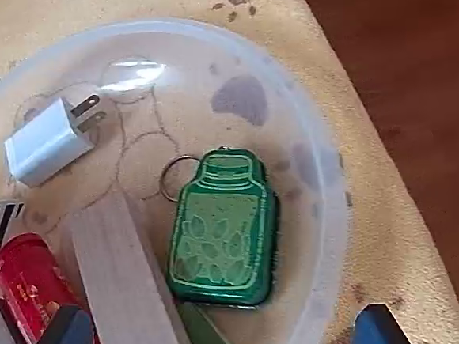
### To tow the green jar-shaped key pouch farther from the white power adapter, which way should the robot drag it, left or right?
right

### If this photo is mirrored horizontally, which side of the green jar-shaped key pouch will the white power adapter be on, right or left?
right

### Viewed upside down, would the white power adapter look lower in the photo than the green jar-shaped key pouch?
yes

